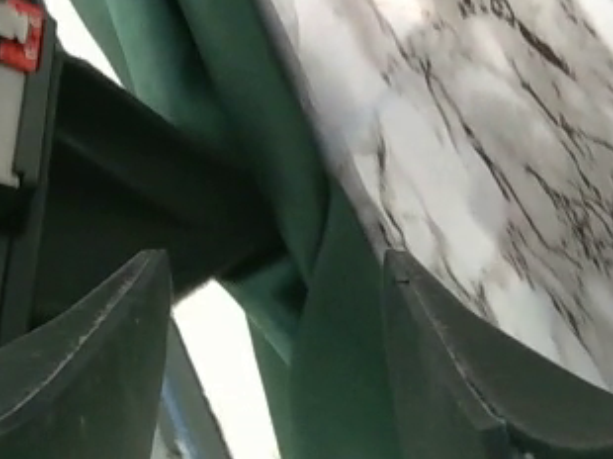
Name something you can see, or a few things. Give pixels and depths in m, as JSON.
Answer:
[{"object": "napkin", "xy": [194, 46], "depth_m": 0.207}]

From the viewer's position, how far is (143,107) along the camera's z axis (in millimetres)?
187

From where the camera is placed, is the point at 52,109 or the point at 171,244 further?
the point at 171,244

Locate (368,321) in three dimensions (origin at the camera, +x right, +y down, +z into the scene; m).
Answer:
(0.015, 0.021, 0.187)

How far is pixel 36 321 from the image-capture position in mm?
145

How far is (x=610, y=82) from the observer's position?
116 mm

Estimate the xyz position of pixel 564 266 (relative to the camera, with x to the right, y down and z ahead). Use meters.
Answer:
(0.046, 0.006, 0.140)

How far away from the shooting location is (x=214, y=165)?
7.89 inches

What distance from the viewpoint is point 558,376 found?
0.288 feet

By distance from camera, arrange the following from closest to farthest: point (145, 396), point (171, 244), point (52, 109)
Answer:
point (145, 396) → point (52, 109) → point (171, 244)

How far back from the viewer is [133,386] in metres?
0.119

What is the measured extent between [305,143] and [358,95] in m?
0.024

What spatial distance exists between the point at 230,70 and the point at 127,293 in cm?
9.3

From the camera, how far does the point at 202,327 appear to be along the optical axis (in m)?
0.357

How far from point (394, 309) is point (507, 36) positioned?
51 millimetres

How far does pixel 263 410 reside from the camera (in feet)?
1.049

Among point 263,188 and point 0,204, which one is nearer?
point 0,204

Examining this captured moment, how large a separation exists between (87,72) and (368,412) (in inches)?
4.07
